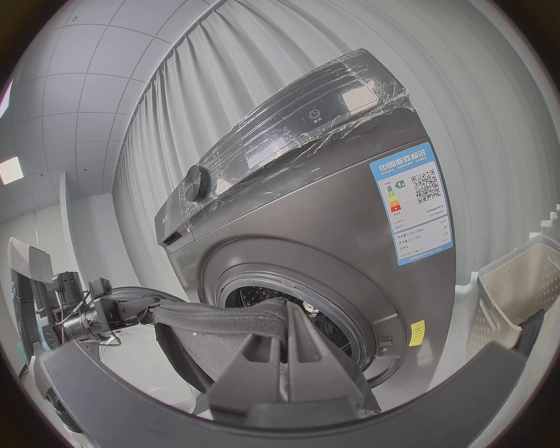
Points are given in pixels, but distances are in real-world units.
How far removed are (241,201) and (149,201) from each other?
1.840m

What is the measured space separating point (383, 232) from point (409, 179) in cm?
5.7

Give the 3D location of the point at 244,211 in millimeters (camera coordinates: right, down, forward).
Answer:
(-49, -16, 201)

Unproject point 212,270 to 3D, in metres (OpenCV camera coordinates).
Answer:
(-0.144, 0.098, 0.296)

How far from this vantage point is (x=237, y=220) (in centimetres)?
21.1

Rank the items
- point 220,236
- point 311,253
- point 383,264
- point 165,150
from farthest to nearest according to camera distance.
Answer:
1. point 165,150
2. point 220,236
3. point 311,253
4. point 383,264

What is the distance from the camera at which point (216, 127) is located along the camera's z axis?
81.6 centimetres

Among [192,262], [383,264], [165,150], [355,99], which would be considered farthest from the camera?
[165,150]

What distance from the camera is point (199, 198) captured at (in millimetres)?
220

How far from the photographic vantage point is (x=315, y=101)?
12.8 cm

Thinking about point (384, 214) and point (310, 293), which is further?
point (310, 293)

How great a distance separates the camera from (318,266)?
185 mm

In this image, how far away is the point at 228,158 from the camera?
19.4 cm

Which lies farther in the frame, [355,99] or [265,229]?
[265,229]

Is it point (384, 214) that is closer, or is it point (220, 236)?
point (384, 214)

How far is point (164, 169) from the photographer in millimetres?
1100

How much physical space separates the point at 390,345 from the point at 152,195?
1.946 meters

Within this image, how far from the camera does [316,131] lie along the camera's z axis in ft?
0.429

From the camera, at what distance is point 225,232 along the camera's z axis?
229mm

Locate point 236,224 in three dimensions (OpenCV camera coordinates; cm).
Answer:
(-6.3, 0.1, 21.4)

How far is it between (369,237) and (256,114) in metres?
0.197

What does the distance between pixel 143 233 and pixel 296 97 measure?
8.136 ft

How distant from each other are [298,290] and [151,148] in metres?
1.892
